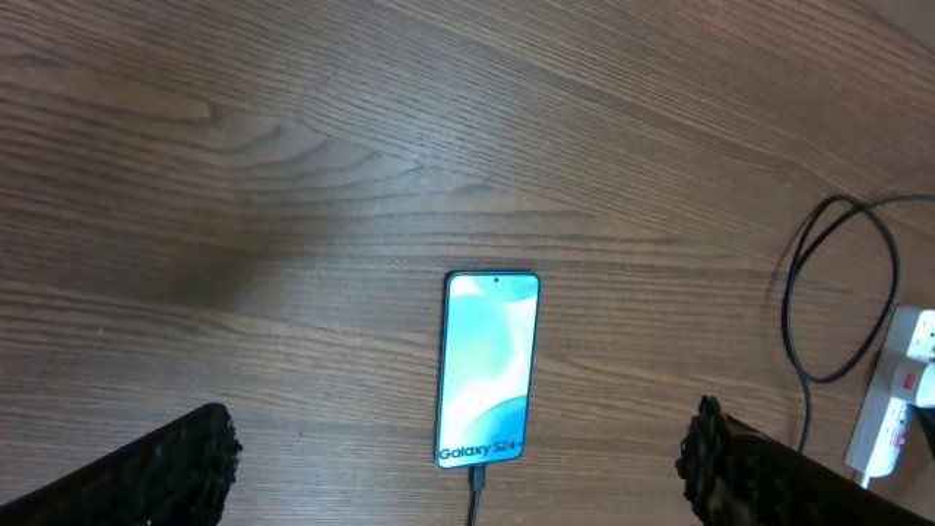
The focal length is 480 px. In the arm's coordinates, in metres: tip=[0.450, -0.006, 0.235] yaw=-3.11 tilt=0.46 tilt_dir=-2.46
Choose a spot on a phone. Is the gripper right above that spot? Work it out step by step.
Phone: pixel (491, 298)
Going straight down, the gripper lands at: (335, 251)
Offset right in the picture ≈ 0.111 m
Offset up in the picture ≈ -0.041 m
Picture right, in the arm's axes = (cos(yaw), sin(yaw)) = (cos(-3.11), sin(-3.11)) = (-1.000, -0.032)
Picture up, in the arm's axes = (-sin(yaw), cos(yaw)) = (0.032, -1.000)
Move = offset right · picture right + offset up · picture up = 0.111 · (-1.000, -0.032) + (-0.041) · (0.032, -1.000) = (-0.112, 0.037) m
Goal = tip + move = (0.450, -0.006) + (-0.112, 0.037) = (0.338, 0.031) m
Length of the move = √((-0.112)² + 0.037²) = 0.118 m
Lined up (within 0.02 m)? 0.118 ≥ 0.02, so no
